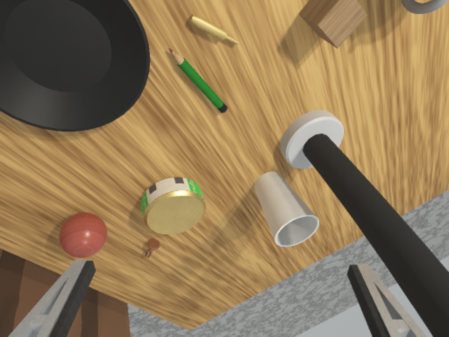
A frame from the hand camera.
Between the bolt and the ball, which lies closer to the gripper fingers?

The ball

From fingertips to the cup at x=284, y=211, what's the distance?

About 12.4 in

Please give the horizontal and the vertical move that line up the jaws with the plate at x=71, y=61.

5.5 in left / 0.8 in up

